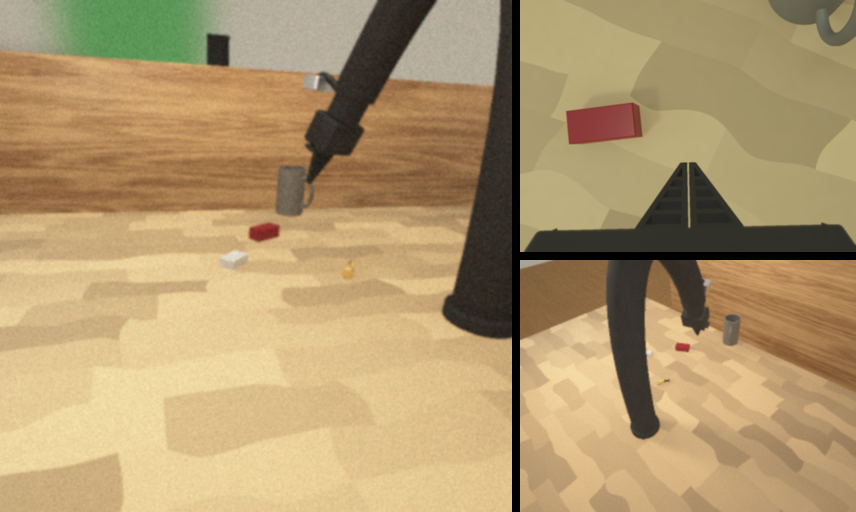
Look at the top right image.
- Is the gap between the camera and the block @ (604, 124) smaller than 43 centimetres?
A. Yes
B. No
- A. Yes
